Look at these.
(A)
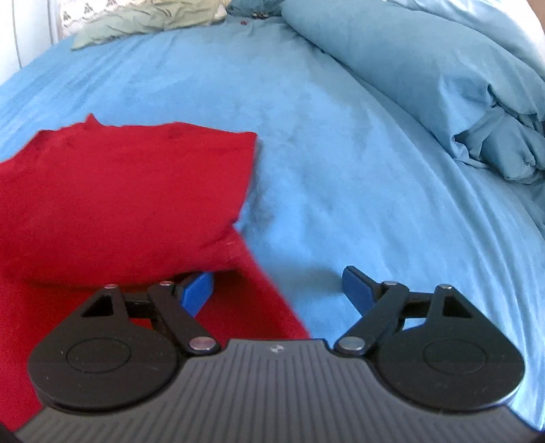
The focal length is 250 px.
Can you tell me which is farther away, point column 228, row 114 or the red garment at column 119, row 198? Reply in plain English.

Looking at point column 228, row 114 and the red garment at column 119, row 198, the one further back is point column 228, row 114.

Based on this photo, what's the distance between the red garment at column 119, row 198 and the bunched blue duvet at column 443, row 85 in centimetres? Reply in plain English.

The bunched blue duvet at column 443, row 85 lies at a distance from the red garment at column 119, row 198 of about 34.9 cm.

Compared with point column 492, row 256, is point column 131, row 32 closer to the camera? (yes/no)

no

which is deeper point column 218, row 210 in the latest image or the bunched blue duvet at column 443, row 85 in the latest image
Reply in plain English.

In terms of distance to the camera, between point column 218, row 210 in the latest image and the bunched blue duvet at column 443, row 85 in the latest image the larger belongs to the bunched blue duvet at column 443, row 85 in the latest image.

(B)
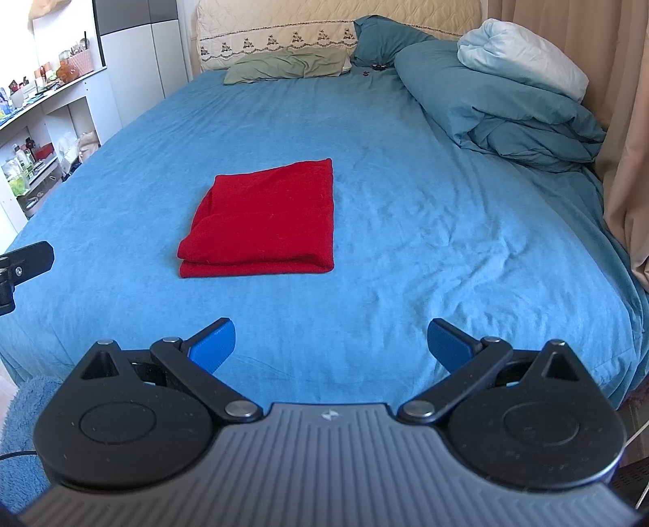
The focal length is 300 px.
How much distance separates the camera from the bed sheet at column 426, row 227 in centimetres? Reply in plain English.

In this image, the depth of the bed sheet at column 426, row 227 is roughly 48.4 cm.

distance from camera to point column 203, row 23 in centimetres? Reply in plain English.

From the viewpoint of this photo, point column 203, row 23 is 134.1 cm away.

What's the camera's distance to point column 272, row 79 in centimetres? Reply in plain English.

From the look of it, point column 272, row 79 is 130.8 cm from the camera.

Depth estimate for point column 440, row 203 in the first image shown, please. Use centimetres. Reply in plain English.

Point column 440, row 203 in the first image shown appears at a camera distance of 19.5 cm.

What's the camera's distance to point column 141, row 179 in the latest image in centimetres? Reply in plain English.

From the lens, point column 141, row 179 in the latest image is about 66.9 cm away.

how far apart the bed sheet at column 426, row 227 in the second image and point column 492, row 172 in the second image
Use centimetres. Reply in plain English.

The straight-line distance between the bed sheet at column 426, row 227 in the second image and point column 492, row 172 in the second image is 30.9 cm.

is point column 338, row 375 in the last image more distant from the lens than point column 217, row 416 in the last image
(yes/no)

yes

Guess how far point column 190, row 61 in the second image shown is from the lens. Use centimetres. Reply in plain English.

Point column 190, row 61 in the second image shown is at a depth of 157.3 cm.

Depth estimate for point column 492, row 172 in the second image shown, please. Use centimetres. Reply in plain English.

Seen from the camera, point column 492, row 172 in the second image shown lies at a depth of 62.6 cm.

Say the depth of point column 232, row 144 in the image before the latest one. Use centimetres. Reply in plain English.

Looking through the camera, point column 232, row 144 in the image before the latest one is about 20.0 cm away.

